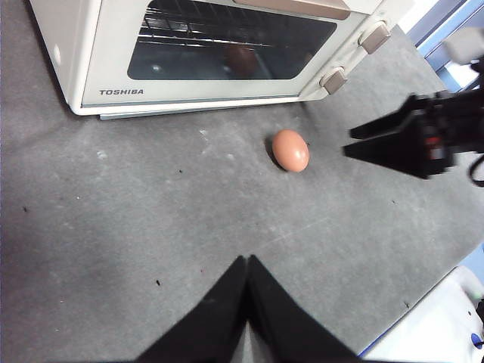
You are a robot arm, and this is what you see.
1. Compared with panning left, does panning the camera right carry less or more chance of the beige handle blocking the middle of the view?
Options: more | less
more
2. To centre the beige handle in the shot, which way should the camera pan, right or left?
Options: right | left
right
